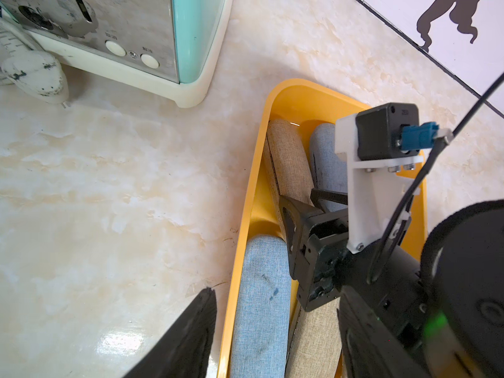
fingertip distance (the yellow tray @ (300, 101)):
22.7 centimeters
